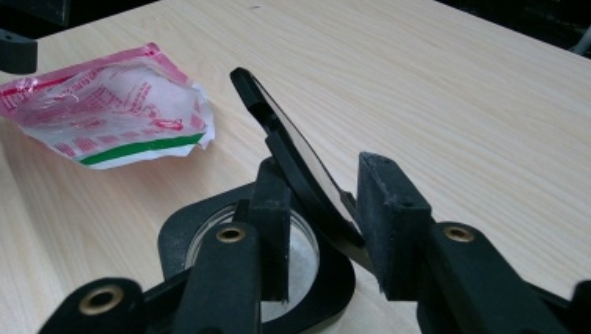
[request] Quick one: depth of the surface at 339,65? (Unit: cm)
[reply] approximately 38.5 cm
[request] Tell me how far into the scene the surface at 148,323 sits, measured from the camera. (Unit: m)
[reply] approximately 0.064 m
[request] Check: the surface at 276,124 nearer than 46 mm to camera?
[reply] no
